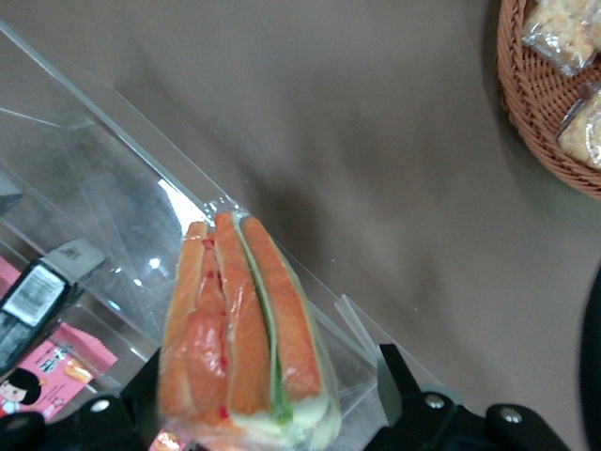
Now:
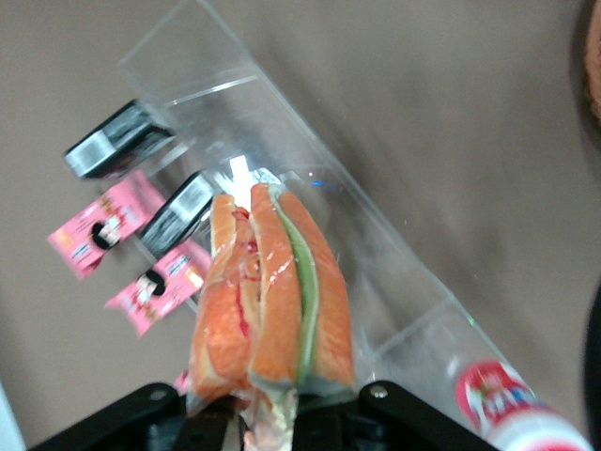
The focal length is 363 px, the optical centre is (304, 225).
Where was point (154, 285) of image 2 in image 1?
[22, 392]
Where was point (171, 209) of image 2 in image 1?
[6, 310]
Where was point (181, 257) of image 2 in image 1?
[57, 350]
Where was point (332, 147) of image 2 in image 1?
[238, 185]
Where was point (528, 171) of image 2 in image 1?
[455, 189]
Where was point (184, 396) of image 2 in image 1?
on the gripper
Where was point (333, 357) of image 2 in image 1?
moved
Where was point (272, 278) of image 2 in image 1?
moved
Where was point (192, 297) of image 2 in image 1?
[91, 383]
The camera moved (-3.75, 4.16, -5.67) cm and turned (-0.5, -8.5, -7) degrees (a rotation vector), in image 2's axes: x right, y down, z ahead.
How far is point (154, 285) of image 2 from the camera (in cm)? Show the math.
Same point in image 1: (22, 392)
Lens distortion: small
With the camera's turn undone = (22, 392) rotated by (0.5, 8.5, 7) degrees = (85, 343)
Disparity in x = 85 − 154 = -69 px
Pixels from centre = 85 − 304 = -219 px
Depth = (focal length × move right − pixels from centre × move ahead) / disparity = (363 × (-3.75) − (-219) × (-5.67)) / (-69) = (-1361.25 − 1241.73) / (-69) = -2602.98 / (-69) = 37.7 cm
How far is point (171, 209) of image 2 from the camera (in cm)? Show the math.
Same point in image 1: (6, 310)
Lens distortion: small
With the camera's turn undone = (6, 310) rotated by (0.5, 8.5, 7) degrees = (80, 268)
Disparity in x = 80 − 171 = -91 px
Pixels from centre = 80 − 304 = -224 px
Depth = (focal length × move right − pixels from centre × move ahead) / disparity = (363 × (-3.75) − (-224) × (-5.67)) / (-91) = (-1361.25 − 1270.08) / (-91) = -2631.33 / (-91) = 28.9 cm
